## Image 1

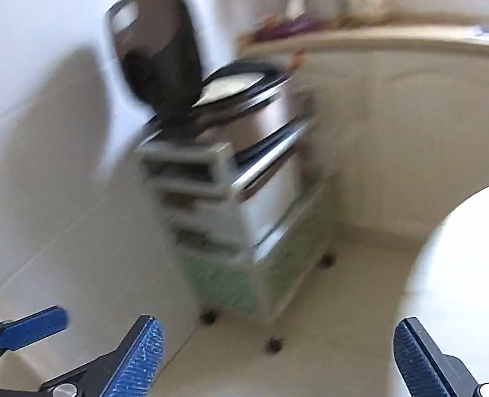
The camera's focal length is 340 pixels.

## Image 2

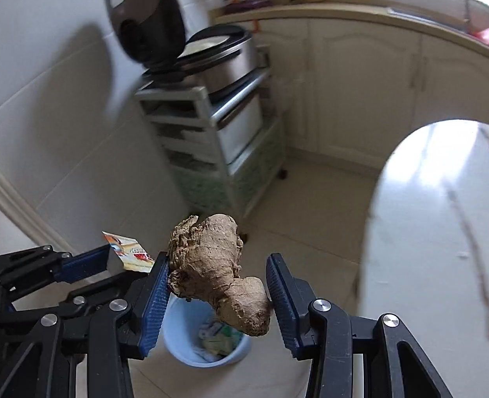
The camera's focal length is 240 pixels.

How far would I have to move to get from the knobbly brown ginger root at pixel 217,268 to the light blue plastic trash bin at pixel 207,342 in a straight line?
around 0.740 metres
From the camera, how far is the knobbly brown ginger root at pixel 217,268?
around 0.102 metres
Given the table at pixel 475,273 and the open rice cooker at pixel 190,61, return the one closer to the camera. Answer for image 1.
the table
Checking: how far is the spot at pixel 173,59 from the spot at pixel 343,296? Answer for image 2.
around 0.948 metres
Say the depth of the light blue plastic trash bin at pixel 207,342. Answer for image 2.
around 0.689 metres
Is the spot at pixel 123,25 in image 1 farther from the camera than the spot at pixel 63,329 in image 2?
yep
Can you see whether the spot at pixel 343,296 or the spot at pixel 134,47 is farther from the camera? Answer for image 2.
the spot at pixel 343,296
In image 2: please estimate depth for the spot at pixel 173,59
around 0.543 metres
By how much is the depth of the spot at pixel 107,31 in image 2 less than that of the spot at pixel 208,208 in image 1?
0.322 metres
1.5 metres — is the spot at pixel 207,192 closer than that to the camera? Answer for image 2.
yep
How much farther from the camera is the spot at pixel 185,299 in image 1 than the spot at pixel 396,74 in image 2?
0.447 metres
